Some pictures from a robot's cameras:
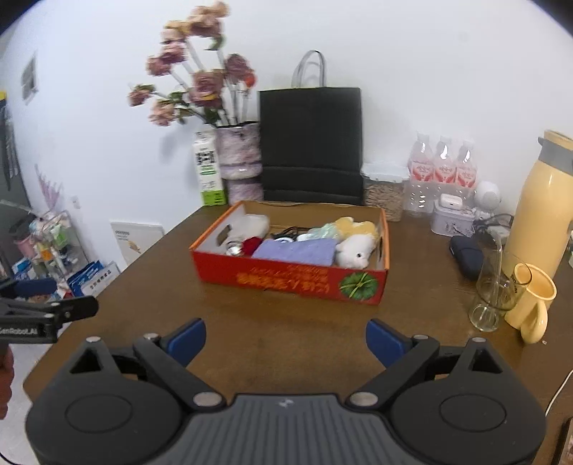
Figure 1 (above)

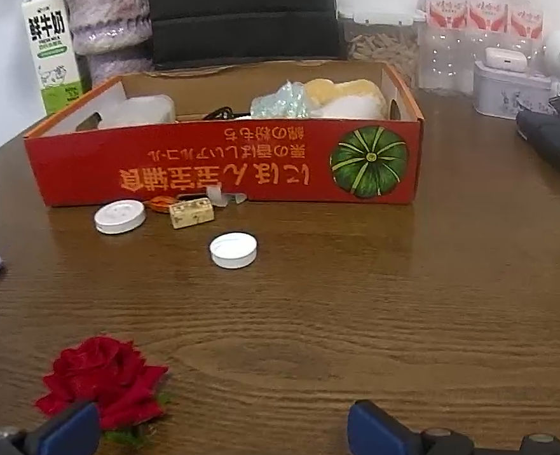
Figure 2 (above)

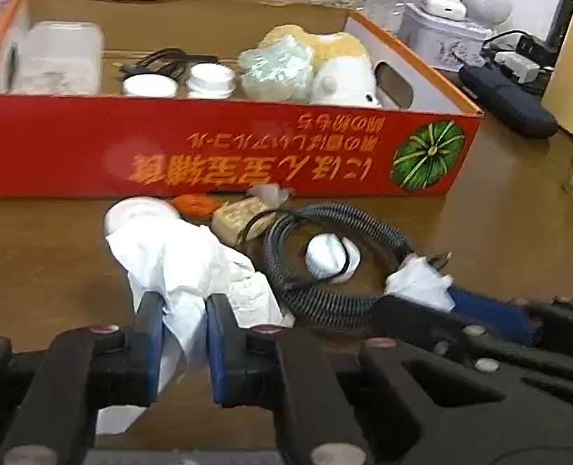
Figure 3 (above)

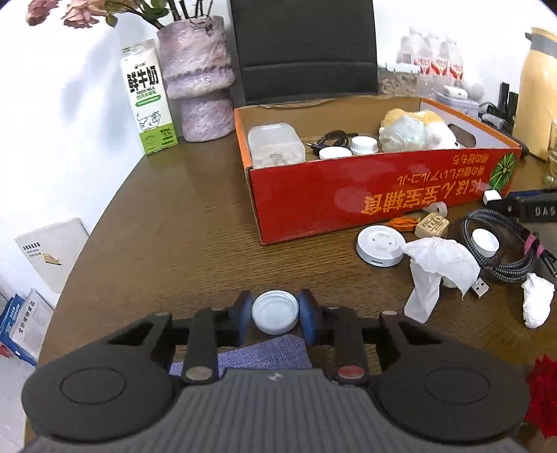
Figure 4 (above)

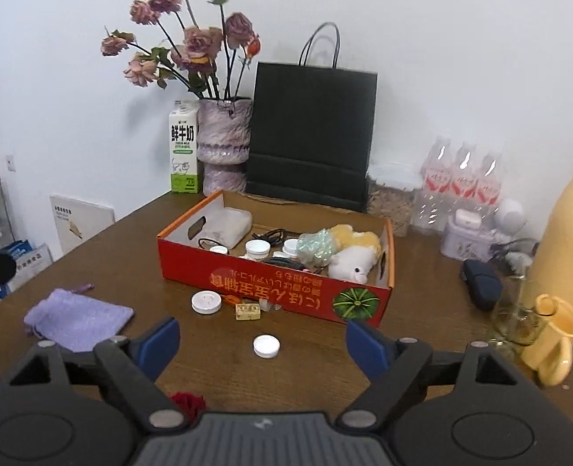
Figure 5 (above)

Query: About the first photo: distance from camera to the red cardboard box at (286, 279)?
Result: roughly 0.416 m
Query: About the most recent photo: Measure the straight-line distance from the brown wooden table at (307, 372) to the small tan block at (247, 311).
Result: roughly 0.116 m
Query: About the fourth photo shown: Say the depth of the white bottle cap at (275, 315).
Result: roughly 0.145 m
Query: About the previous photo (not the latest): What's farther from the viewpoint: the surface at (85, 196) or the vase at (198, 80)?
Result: the surface at (85, 196)
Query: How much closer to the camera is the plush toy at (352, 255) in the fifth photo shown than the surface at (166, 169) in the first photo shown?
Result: 0.410 m
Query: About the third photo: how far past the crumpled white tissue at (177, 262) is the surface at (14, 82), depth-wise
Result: roughly 0.185 m
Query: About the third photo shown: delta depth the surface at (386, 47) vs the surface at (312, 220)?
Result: roughly 0.148 m
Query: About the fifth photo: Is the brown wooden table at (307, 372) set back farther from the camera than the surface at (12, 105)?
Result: no
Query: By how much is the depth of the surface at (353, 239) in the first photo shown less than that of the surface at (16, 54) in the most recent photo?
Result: 0.431 m
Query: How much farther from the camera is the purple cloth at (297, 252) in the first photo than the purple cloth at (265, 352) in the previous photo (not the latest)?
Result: 0.324 m
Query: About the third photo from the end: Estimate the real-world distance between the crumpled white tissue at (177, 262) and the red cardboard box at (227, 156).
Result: roughly 0.159 m
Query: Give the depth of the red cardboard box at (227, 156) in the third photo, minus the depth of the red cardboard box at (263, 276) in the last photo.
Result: -0.118 m
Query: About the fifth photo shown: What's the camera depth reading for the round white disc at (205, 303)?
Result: roughly 0.424 m
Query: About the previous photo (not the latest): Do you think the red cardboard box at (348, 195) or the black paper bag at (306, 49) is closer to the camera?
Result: the red cardboard box
